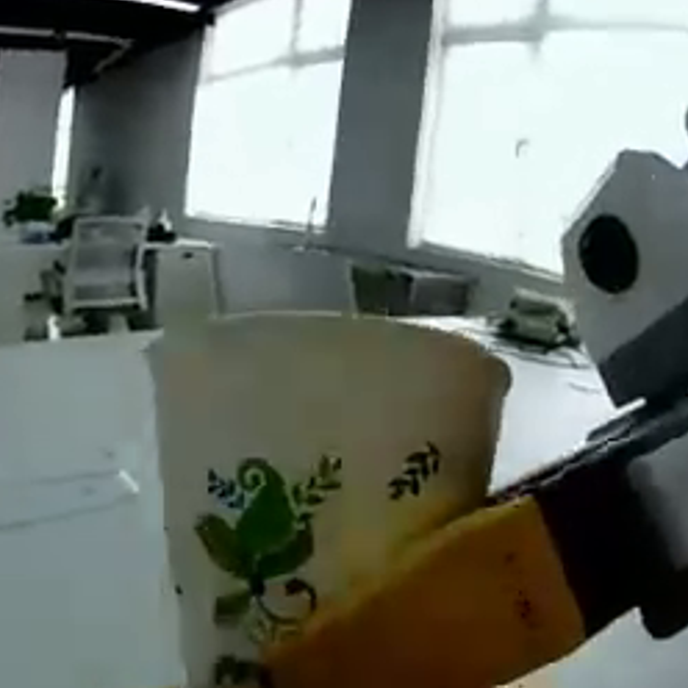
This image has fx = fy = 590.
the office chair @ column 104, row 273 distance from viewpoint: 3068 mm
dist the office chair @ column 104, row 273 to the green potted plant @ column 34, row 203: 730 mm
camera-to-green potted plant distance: 3102 mm
